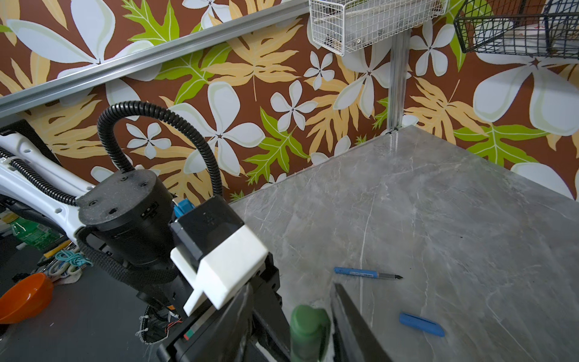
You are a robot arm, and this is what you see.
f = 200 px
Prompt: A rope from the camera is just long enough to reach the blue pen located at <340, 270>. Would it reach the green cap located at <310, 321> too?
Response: yes

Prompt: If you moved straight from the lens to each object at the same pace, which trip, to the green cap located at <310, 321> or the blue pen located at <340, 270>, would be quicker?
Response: the green cap

